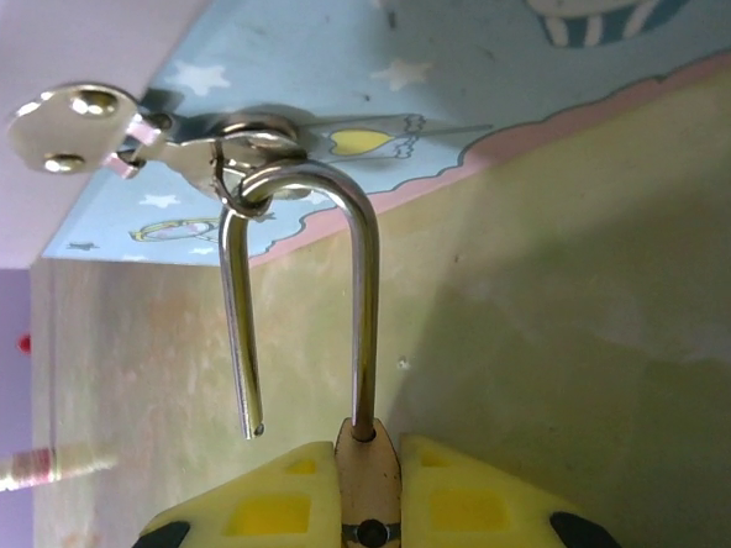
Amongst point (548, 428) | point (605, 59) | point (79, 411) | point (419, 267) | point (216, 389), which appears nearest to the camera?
point (605, 59)

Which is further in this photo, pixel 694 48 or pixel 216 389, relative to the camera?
pixel 216 389

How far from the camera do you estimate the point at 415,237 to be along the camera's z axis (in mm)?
102

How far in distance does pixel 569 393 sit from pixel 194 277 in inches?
6.04

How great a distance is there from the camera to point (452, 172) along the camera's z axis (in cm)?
9.0

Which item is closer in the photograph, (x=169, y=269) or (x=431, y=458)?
(x=431, y=458)

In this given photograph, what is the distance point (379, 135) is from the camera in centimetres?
7.3

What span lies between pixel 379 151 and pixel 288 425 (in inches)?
3.54

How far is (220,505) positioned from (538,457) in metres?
0.051

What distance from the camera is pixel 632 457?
6.9cm

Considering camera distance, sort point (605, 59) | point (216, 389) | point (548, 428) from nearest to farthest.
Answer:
point (605, 59), point (548, 428), point (216, 389)

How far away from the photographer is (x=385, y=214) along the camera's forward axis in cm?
10.9

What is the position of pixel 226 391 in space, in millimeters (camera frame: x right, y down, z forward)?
(-49, 41, 167)

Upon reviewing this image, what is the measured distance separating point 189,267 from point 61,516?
1.097ft

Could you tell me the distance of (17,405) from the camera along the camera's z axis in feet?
1.911

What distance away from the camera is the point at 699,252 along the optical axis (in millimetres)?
64

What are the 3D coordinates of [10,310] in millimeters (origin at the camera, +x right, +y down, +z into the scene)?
(-458, 47, 608)

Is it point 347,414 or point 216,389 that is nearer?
point 347,414

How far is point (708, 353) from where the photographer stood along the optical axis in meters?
0.063

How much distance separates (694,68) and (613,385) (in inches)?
1.77

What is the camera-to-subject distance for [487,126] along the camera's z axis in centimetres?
7.2

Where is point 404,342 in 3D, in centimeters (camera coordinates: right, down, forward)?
(0.8, 1.5, 10.4)
